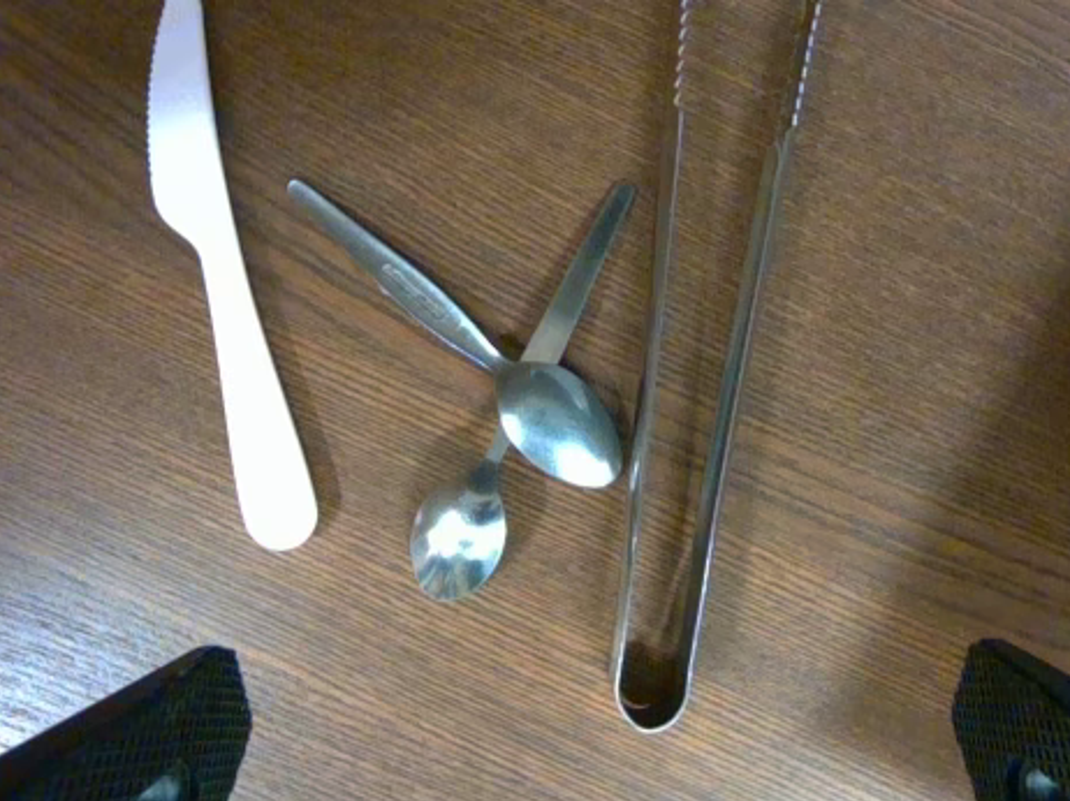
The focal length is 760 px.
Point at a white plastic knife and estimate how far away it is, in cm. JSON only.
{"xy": [191, 193], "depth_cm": 22.6}
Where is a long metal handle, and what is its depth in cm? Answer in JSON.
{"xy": [406, 285], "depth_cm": 22.9}
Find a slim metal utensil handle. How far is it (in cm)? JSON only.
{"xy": [654, 714], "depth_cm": 22.9}
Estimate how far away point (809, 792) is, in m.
0.230
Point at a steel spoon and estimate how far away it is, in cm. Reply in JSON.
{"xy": [554, 417], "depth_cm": 22.0}
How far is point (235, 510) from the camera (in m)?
0.227
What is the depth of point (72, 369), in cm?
22.7
